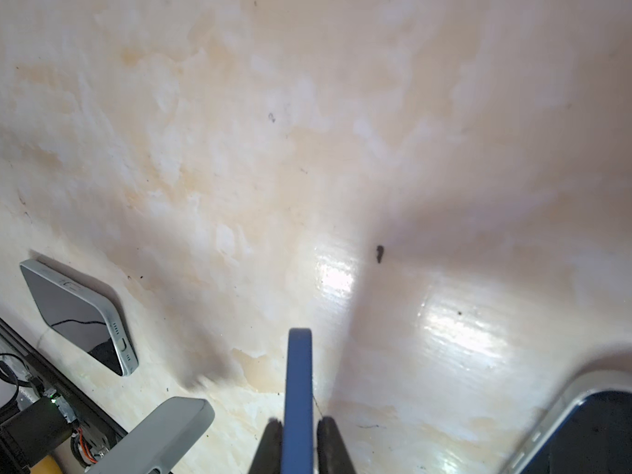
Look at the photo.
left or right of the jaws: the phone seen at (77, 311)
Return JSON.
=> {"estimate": "left"}
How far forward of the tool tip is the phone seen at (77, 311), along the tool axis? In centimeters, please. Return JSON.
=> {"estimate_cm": 15}
